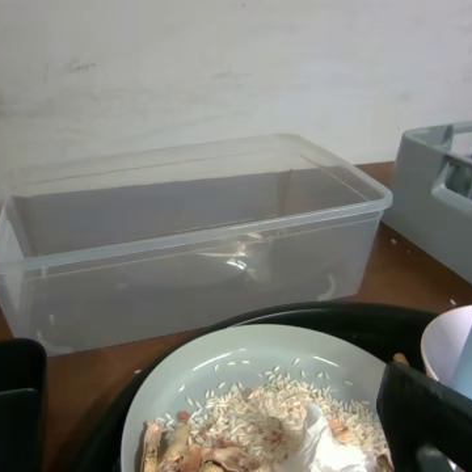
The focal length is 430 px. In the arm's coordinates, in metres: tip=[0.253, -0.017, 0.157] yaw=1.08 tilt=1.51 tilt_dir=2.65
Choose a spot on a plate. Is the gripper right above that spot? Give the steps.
Plate: at (214, 374)
Where the gripper would land: below the picture
Error right in the picture ≈ 0.020 m
Error up in the picture ≈ 0.145 m
Picture right, in the arm's axes = (cos(yaw), sin(yaw)) = (cos(1.08), sin(1.08)) = (0.471, 0.882)
Picture up, in the arm's axes = (-sin(yaw), cos(yaw)) = (-0.882, 0.471)
Move = error right × picture right + error up × picture up = 0.020 × (0.471, 0.882) + 0.145 × (-0.882, 0.471) = (-0.118, 0.086) m
Goal = tip + move = (0.253, -0.017) + (-0.118, 0.086) = (0.135, 0.069) m
Length of the move = √((-0.118)² + 0.086²) = 0.146 m
Lined up (within 0.02 m)? 0.146 ≥ 0.02, so no
